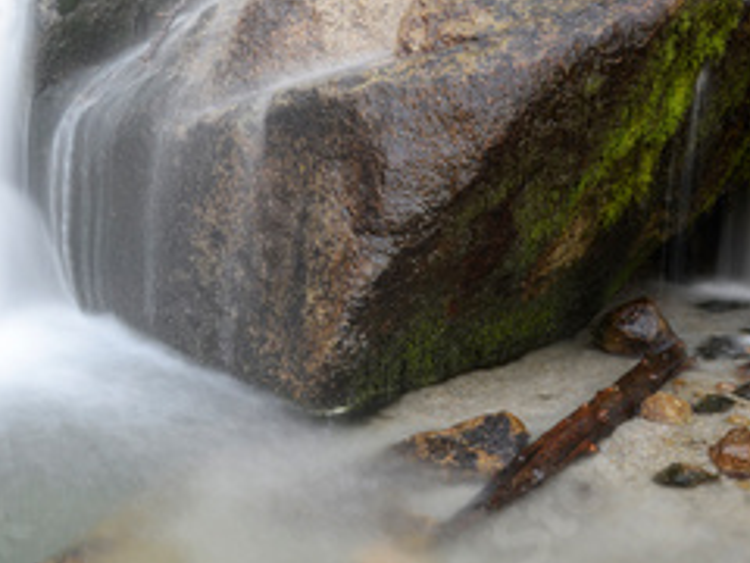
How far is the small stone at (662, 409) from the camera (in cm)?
419.1
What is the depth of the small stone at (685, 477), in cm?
361.9
